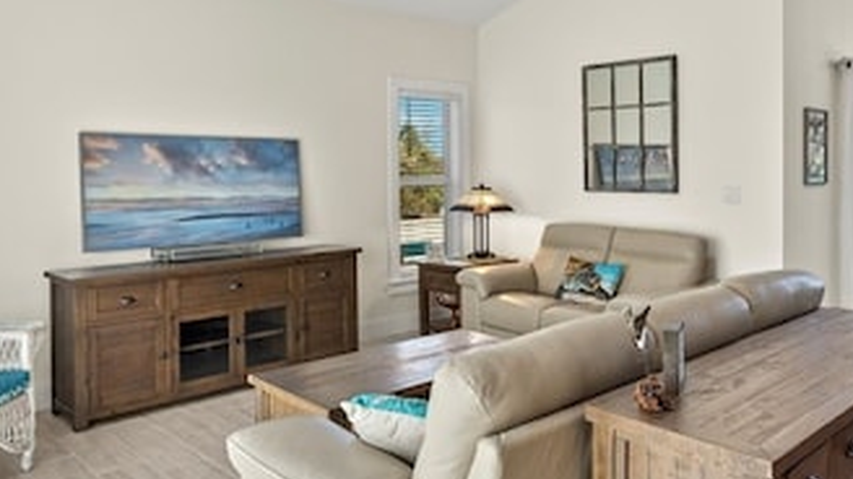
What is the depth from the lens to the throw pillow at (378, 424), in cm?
197.9
